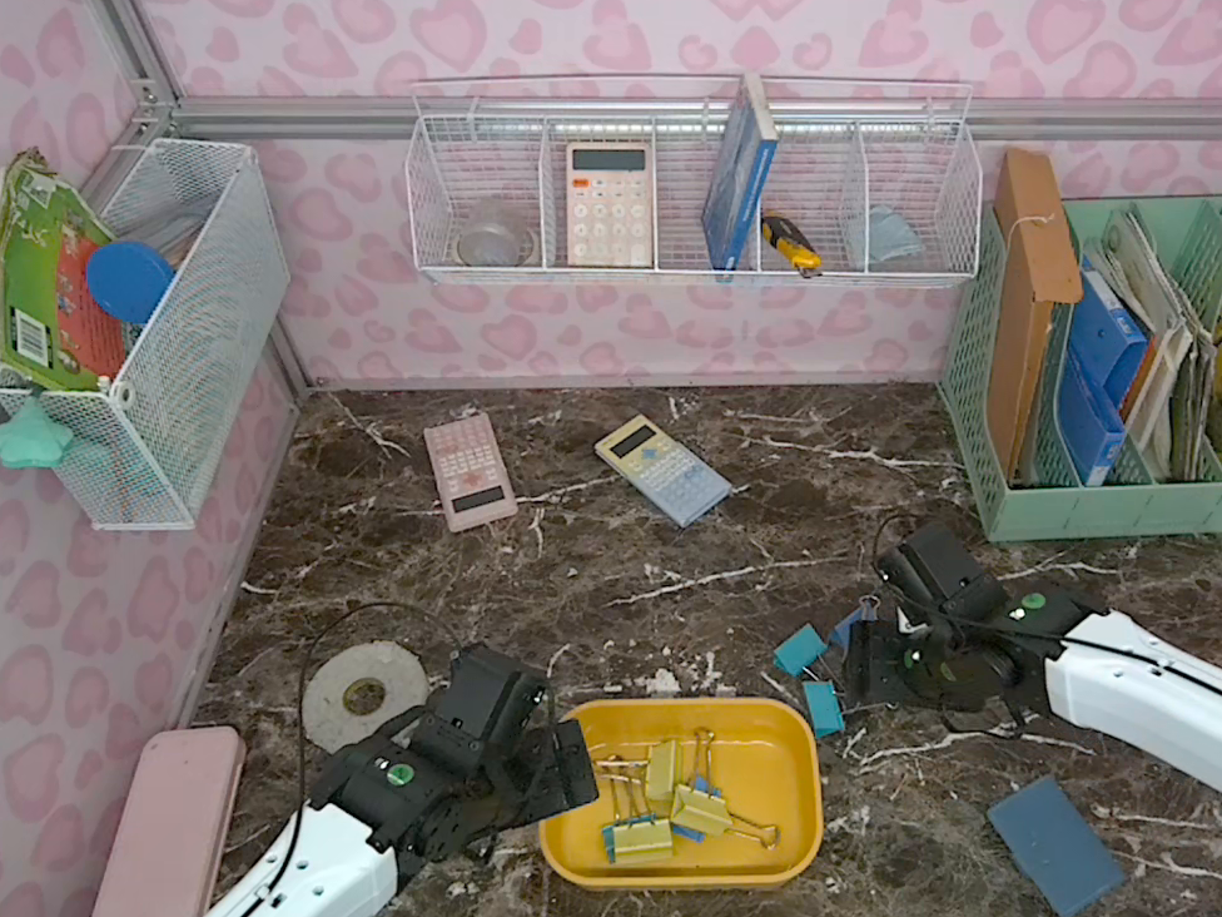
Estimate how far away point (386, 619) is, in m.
1.012
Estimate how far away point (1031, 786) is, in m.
0.880
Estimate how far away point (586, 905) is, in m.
0.826
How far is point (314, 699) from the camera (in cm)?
94.4
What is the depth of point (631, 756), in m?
0.905
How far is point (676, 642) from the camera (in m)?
0.989
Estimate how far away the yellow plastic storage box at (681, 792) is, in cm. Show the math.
Real size ≈ 17.3 cm
Edge pixels: (681, 697), (681, 888)
Size in pixels = 888 - 697 = 191 px
Focal length ≈ 940 px
Depth = focal length * real size / size in pixels = 940 * 17.3 / 191 = 85.1 cm
